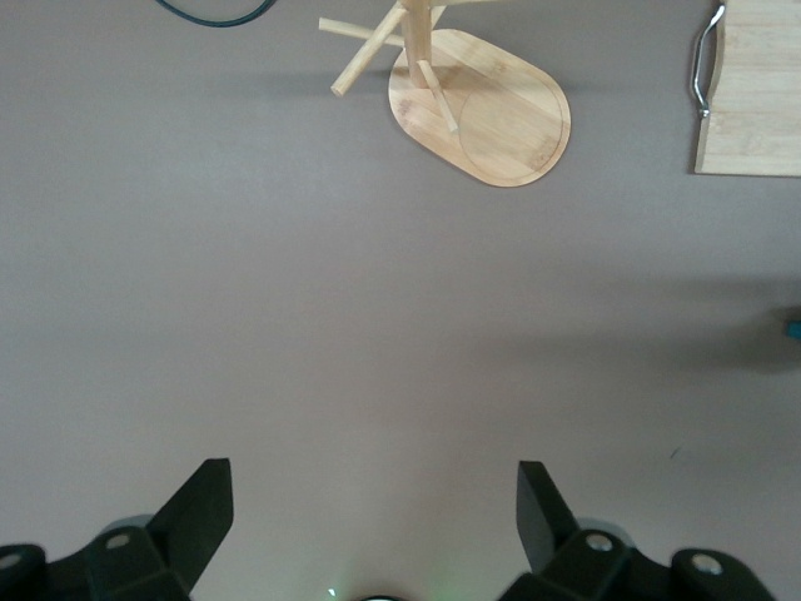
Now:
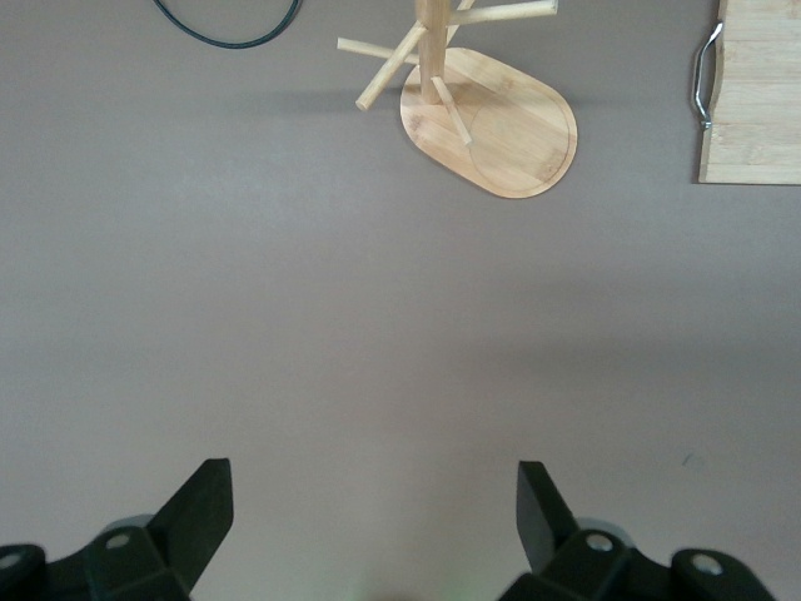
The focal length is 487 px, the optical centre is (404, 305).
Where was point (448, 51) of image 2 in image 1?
[437, 33]
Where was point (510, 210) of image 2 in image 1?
[500, 199]
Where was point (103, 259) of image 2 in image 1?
[85, 244]
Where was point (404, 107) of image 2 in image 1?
[393, 90]
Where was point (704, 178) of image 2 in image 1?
[700, 168]
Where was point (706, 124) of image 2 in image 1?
[704, 112]
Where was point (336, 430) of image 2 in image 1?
[321, 419]
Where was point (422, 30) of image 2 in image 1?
[402, 11]
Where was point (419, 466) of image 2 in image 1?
[405, 456]
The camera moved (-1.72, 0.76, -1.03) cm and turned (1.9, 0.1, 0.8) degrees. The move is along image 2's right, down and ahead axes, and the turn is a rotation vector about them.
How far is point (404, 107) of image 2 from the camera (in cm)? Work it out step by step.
In image 1: (393, 90)
Lens distortion: small
Without the rotation = (393, 90) rotated by (-1.9, -0.1, -0.8) degrees = (389, 109)
Shift in x = 389 - 404 = -15 px
Pixels from centre = 389 - 404 = -15 px
Depth = (focal length × move right - pixels from centre × move ahead) / shift = (487 × (-1.72) - (-15) × (-1.03)) / (-15) = (-837.64 - 15.45) / (-15) = -853.09 / (-15) = 56.9 cm
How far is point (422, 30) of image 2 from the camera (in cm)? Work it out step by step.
In image 1: (402, 11)
Lens distortion: small
Without the rotation = (402, 11) rotated by (-1.9, -0.1, -0.8) degrees = (397, 33)
Shift in x = 397 - 422 = -25 px
Pixels from centre = 397 - 404 = -7 px
Depth = (focal length × move right - pixels from centre × move ahead) / shift = (487 × (-1.72) - (-7) × (-1.03)) / (-25) = (-837.64 - 7.21) / (-25) = -844.85 / (-25) = 33.8 cm
